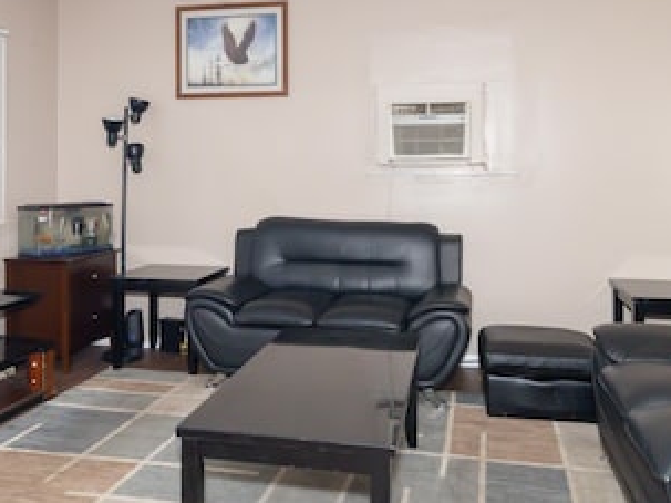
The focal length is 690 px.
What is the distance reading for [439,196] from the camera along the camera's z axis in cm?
471

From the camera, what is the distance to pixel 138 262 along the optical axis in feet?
17.0

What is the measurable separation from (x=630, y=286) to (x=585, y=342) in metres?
0.51

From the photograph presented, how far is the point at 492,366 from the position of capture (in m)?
3.71

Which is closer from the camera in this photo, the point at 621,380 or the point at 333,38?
the point at 621,380

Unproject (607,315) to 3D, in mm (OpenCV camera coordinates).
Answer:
(1761, 408, 4581)

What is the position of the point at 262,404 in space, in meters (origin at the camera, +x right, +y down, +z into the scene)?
(-0.25, 0.51, 2.36)

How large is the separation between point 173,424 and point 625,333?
219cm

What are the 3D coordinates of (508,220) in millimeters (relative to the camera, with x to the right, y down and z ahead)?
(1143, -213, 4639)

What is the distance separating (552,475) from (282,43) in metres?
3.26

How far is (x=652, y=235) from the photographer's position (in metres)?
4.49

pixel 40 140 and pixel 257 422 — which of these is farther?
pixel 40 140

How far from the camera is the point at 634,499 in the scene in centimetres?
247

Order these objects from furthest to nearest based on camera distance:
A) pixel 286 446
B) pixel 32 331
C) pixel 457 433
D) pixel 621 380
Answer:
pixel 32 331 > pixel 457 433 > pixel 621 380 > pixel 286 446

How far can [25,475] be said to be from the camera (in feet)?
9.59

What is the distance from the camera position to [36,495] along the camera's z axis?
2.75 metres

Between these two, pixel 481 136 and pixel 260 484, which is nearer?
pixel 260 484

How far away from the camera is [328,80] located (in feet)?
15.7

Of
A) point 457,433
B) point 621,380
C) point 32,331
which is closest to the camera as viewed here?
point 621,380

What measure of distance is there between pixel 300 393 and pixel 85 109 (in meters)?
3.53

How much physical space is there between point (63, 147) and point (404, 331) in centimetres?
305

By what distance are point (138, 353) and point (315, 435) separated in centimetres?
297

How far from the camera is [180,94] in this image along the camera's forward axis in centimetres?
497
